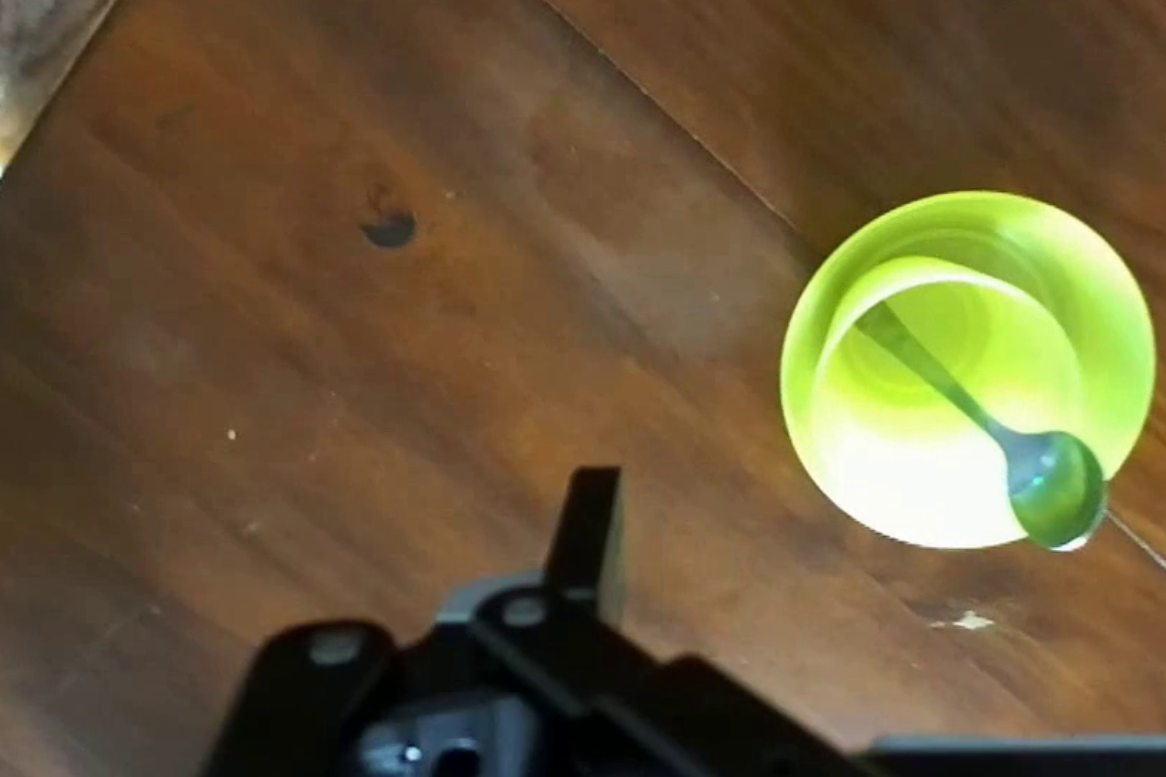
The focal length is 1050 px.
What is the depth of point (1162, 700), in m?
0.428
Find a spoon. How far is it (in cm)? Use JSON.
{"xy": [1054, 473], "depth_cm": 28.9}
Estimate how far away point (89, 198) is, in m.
0.384
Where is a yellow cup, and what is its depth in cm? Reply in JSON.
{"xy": [1010, 286], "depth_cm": 31.0}
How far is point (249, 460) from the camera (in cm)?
41.3
